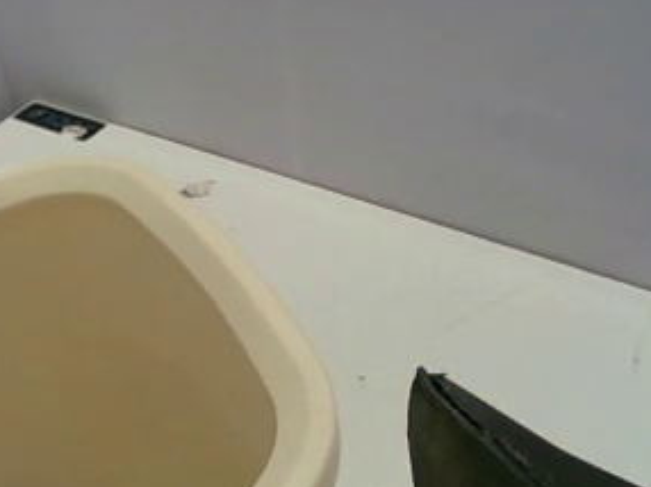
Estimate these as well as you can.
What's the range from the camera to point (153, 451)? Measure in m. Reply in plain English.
The estimated depth of point (153, 451) from the camera is 0.410 m.
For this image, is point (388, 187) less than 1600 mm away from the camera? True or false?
true
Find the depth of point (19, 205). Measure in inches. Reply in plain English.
In this image, the depth of point (19, 205) is roughly 13.2 in.
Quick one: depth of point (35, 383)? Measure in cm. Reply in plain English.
From the viewpoint of this photo, point (35, 383) is 38.5 cm away.
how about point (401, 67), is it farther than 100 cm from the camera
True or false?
false
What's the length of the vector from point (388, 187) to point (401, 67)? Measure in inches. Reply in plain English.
As the crow flies, point (388, 187) to point (401, 67) is 4.2 in.
